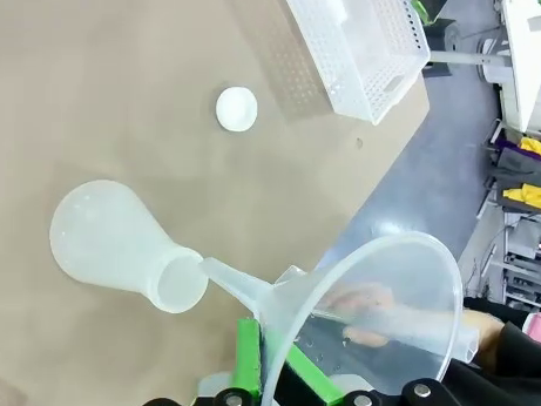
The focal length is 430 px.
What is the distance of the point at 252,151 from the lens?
0.536 metres

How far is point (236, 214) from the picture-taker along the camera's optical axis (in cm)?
53.6

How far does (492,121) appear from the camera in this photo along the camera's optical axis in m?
3.744

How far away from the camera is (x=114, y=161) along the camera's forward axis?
1.344 ft

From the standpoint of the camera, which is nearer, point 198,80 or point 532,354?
point 198,80

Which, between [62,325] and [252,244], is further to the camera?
[252,244]

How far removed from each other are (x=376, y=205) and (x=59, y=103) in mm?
2212

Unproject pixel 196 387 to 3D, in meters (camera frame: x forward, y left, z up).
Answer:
(0.538, 0.100, -0.252)

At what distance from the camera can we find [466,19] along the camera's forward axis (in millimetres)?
2845

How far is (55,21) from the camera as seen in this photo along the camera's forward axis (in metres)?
0.339

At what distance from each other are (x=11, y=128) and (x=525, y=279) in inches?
245.81

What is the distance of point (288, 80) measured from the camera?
1.828ft

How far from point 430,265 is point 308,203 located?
1.536ft

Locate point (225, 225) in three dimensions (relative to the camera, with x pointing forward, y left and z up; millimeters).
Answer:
(527, 55, -28)

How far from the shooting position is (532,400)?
0.448m

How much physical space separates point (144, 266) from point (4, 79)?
0.220 metres

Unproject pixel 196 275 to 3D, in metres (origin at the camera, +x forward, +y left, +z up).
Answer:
(0.300, 0.053, -0.051)

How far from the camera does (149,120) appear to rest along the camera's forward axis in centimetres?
43.0

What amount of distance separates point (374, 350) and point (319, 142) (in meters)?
0.473

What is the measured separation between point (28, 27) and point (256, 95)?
11.20 inches

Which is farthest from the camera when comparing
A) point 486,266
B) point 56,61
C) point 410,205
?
point 486,266

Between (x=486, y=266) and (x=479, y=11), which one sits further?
(x=486, y=266)

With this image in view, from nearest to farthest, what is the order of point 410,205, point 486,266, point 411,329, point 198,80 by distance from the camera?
point 411,329 < point 198,80 < point 410,205 < point 486,266
